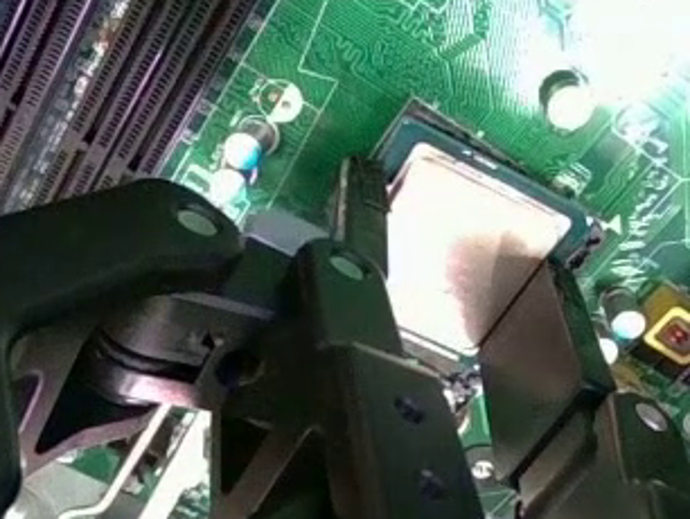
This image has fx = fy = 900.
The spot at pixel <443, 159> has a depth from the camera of 149 mm.
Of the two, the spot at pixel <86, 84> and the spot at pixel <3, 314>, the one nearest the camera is the spot at pixel <3, 314>.
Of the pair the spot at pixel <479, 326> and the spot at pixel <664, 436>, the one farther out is the spot at pixel <479, 326>.
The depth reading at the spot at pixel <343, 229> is 128 mm.
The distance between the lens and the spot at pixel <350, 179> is 143 mm.
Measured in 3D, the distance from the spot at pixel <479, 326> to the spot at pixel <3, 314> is 99 mm.
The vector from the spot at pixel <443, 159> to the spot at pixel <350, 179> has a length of 17 mm.
